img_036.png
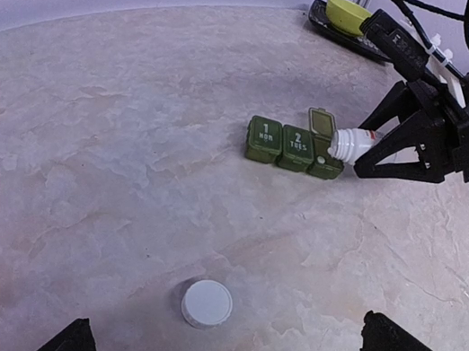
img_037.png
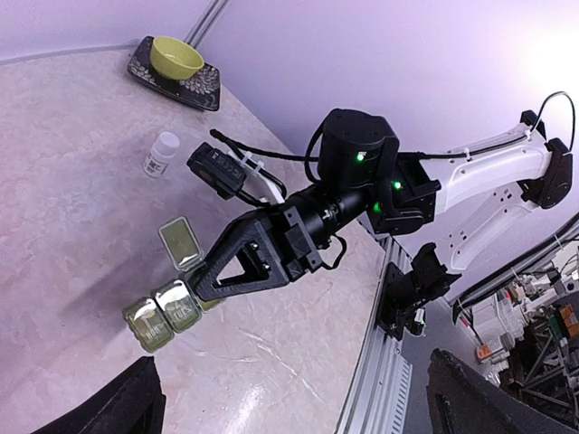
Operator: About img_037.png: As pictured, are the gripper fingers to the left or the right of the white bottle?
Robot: right
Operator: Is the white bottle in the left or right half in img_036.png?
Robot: right
